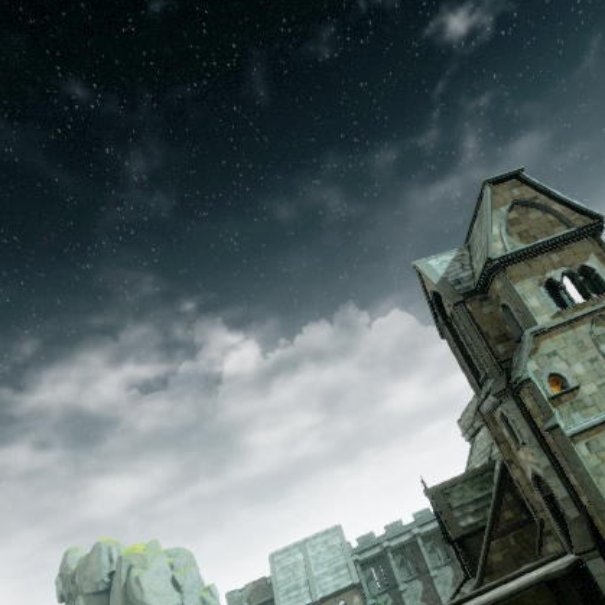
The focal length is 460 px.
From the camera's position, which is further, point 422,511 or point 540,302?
point 422,511

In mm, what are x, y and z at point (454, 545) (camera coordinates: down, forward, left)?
(15261, 27938, -9706)

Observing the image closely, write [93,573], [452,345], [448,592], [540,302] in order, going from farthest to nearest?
1. [93,573]
2. [448,592]
3. [452,345]
4. [540,302]

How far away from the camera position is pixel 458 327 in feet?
86.0

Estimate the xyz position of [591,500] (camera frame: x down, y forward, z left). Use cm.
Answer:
(764, 1666, -1125)

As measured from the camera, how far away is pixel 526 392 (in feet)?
66.9

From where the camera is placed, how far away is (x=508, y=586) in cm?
1954

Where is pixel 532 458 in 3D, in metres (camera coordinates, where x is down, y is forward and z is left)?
(7.52, 21.16, -11.21)

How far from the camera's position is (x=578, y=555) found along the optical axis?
17462 millimetres

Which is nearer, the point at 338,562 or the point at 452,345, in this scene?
the point at 452,345

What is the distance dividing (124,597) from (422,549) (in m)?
31.8

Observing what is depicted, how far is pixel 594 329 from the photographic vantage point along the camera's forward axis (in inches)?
792

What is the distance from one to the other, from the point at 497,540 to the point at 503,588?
5.74m

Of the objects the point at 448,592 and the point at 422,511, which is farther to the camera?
the point at 422,511

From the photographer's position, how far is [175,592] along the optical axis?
49.3 m

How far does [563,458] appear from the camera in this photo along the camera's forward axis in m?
18.9

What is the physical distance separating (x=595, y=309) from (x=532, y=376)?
15.8 feet

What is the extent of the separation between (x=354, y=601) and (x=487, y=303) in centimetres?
3681

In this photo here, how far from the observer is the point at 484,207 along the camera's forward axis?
23837 mm

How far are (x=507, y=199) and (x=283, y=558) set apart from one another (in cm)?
4522

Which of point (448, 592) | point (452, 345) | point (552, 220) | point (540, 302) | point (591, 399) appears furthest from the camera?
point (448, 592)

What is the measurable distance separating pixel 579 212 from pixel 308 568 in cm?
4423

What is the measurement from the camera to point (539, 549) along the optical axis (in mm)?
21551
